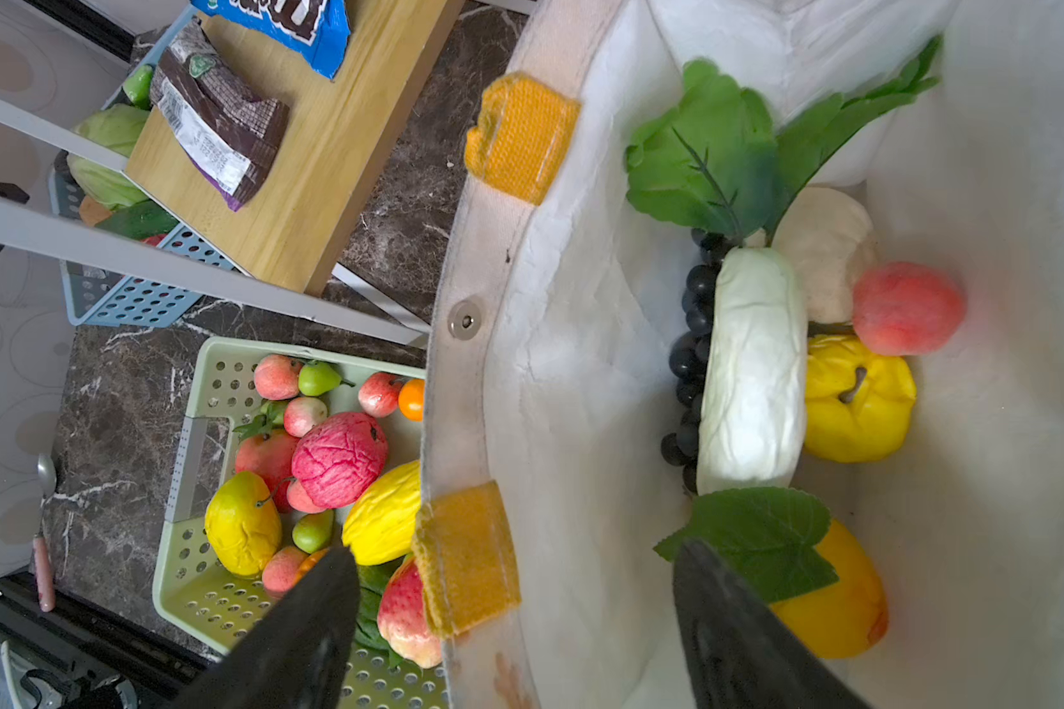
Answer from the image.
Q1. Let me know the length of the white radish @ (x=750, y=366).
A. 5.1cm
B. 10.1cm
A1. B

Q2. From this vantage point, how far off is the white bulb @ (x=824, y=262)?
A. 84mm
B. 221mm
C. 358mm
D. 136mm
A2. B

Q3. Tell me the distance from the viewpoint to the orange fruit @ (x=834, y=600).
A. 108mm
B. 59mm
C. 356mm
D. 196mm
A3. D

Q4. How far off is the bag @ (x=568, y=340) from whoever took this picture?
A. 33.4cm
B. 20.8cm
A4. B

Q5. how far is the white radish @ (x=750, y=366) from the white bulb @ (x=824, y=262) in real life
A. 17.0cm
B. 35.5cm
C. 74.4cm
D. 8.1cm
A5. D

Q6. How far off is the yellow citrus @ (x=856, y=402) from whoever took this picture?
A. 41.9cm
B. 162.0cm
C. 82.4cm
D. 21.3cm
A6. D

